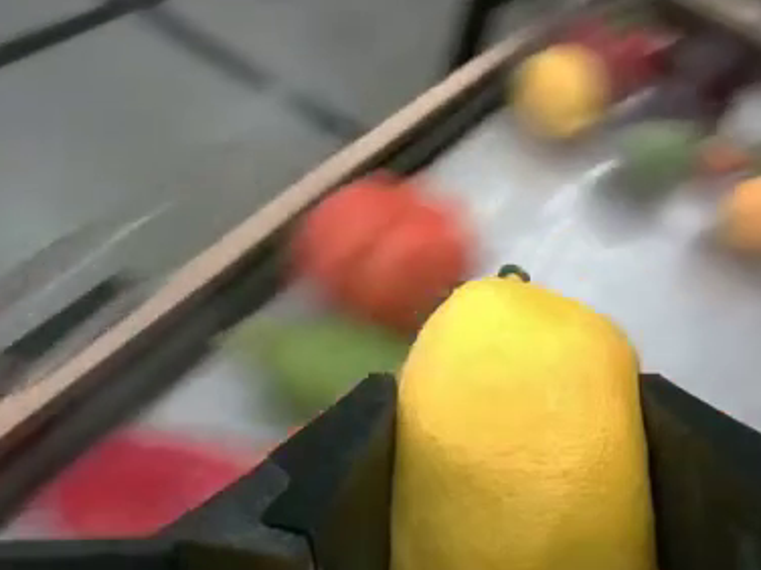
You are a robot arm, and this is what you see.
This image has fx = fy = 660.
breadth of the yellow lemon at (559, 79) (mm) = 66
